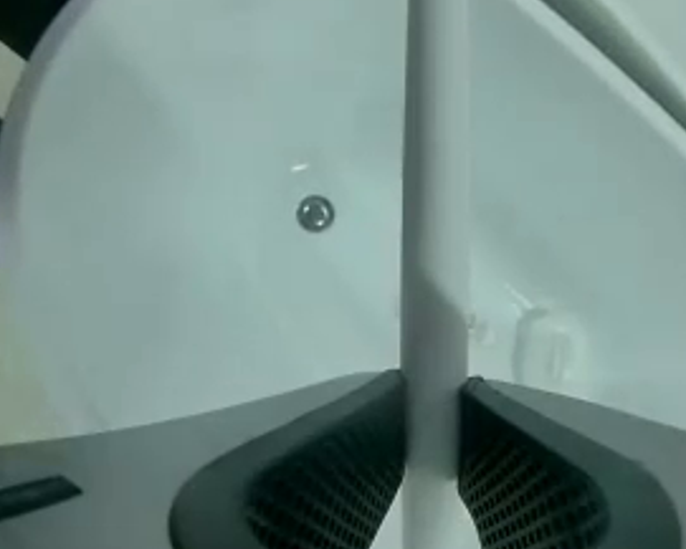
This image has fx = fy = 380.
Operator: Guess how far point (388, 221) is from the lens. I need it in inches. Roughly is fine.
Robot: That's 33 in.
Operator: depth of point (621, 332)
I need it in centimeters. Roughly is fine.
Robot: Estimated at 65 cm.
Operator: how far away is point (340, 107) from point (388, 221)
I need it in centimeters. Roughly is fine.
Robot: ~27 cm
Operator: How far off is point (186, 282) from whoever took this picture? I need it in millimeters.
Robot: It's 793 mm away.
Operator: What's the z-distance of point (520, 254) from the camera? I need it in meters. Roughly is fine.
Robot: About 0.72 m.
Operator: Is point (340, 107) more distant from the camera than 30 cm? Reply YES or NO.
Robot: YES
